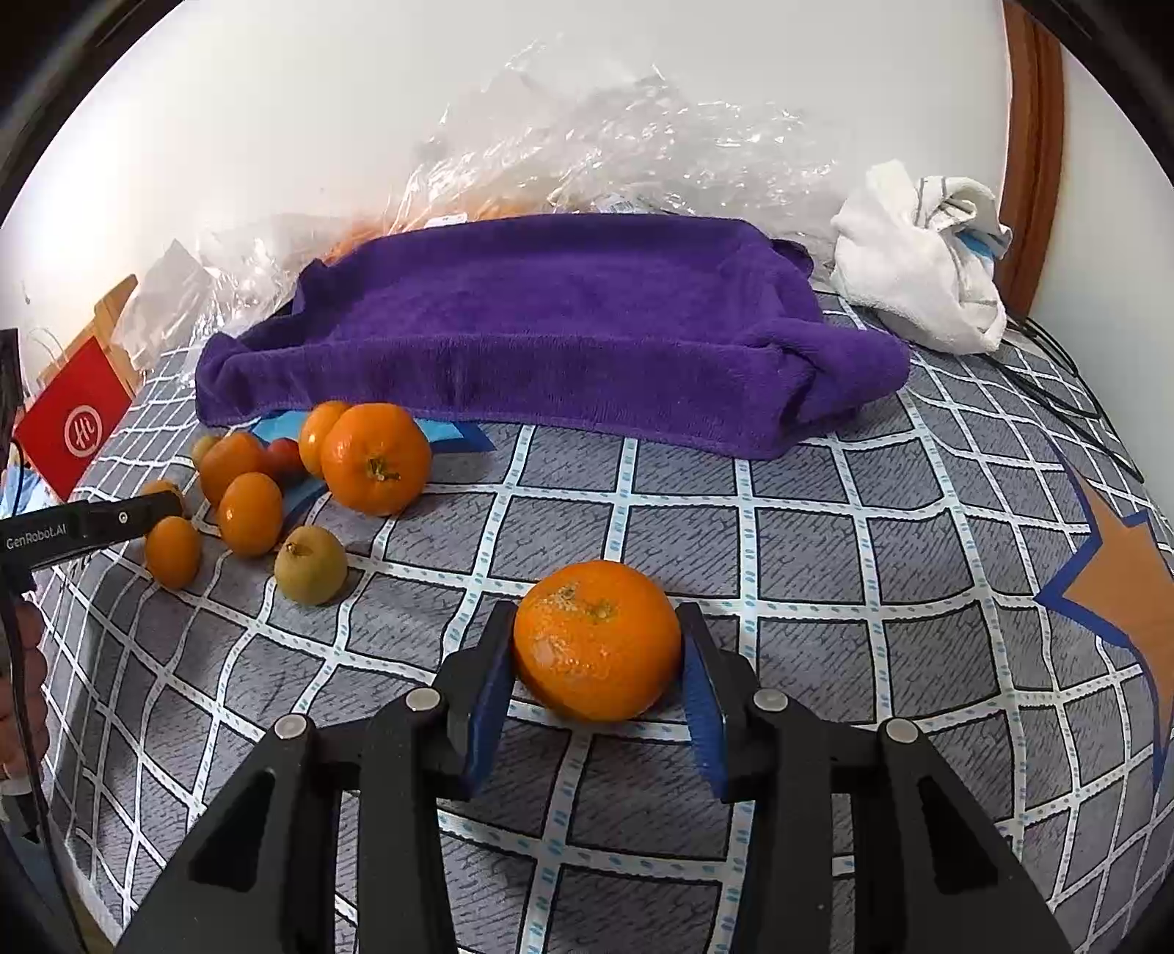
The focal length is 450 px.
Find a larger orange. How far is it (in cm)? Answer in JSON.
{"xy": [596, 630], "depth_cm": 9.8}
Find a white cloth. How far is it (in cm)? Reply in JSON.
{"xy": [907, 260], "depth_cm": 19.2}
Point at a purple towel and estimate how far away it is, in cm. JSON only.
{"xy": [511, 339], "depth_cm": 16.7}
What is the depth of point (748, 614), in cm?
12.4
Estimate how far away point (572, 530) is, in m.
0.15
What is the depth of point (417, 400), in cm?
19.0
